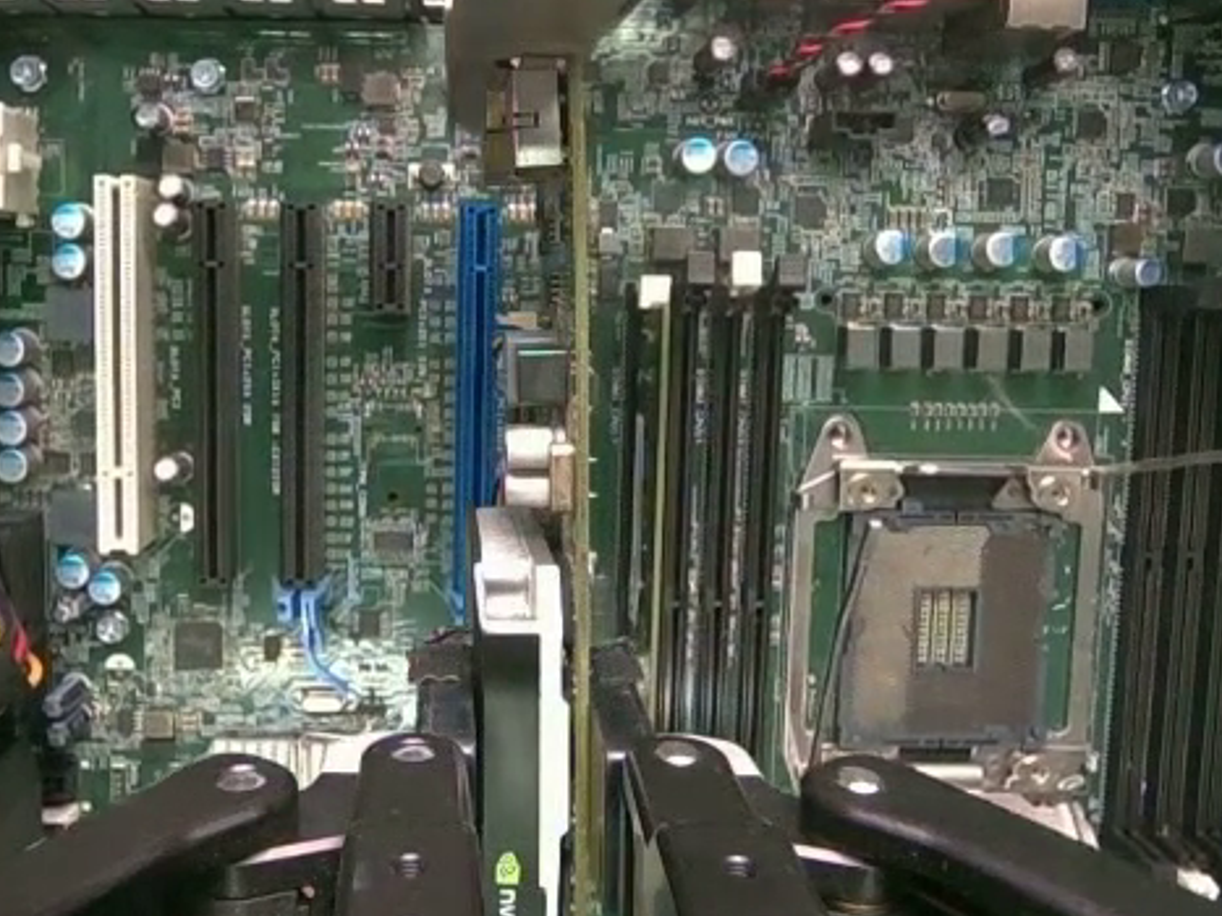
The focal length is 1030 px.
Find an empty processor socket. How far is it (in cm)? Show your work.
Position in the image: (953, 629)
Edges: (788, 596), (1096, 606)
Apparent span = √((1096 - 788)² + (606 - 596)²) = 308 px
Real span ≈ 7.7 cm
Distance from the camera = focal length × real span / apparent span = 1030 × 7.7 / 308 = 25.8 cm
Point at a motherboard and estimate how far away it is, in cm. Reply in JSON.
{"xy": [807, 171], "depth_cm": 24.2}
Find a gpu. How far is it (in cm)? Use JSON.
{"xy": [516, 600], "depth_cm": 13.8}
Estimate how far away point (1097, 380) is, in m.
0.247
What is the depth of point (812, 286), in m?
0.244
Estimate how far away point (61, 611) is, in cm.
23.7
